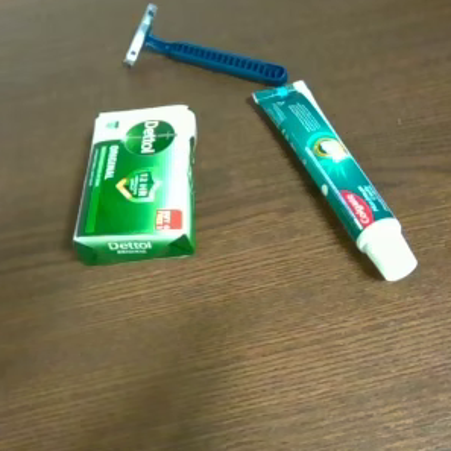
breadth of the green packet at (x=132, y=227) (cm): 5.6
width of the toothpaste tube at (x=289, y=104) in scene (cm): 2.3
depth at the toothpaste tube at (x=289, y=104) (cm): 29.3
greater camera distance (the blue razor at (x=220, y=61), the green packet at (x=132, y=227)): blue razor
